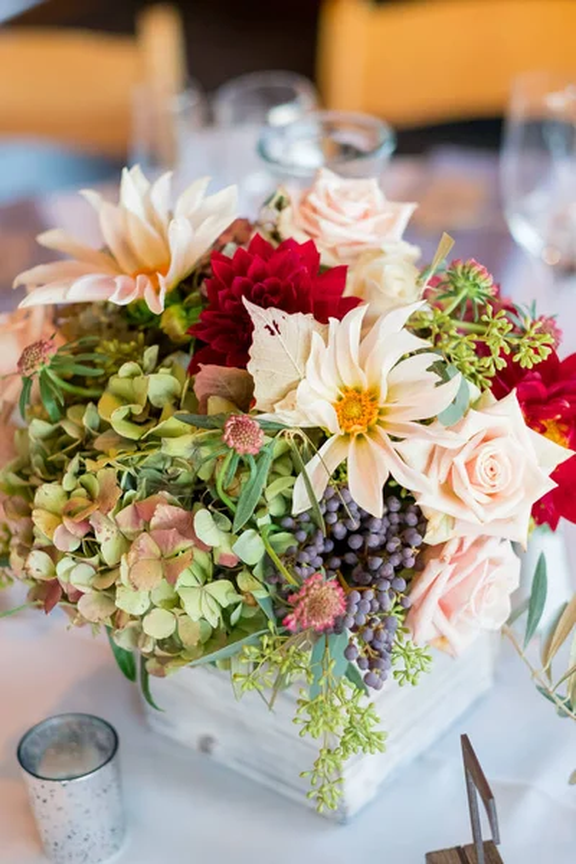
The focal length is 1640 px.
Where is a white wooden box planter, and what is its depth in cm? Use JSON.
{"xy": [293, 753], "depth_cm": 85.2}
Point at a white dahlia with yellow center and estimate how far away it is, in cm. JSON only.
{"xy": [367, 405], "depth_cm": 74.4}
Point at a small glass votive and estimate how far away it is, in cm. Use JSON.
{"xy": [74, 786], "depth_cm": 80.4}
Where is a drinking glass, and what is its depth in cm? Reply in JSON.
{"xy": [249, 123], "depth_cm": 144.1}
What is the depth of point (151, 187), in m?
0.851
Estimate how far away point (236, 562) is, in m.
0.753
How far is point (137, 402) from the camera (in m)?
0.783
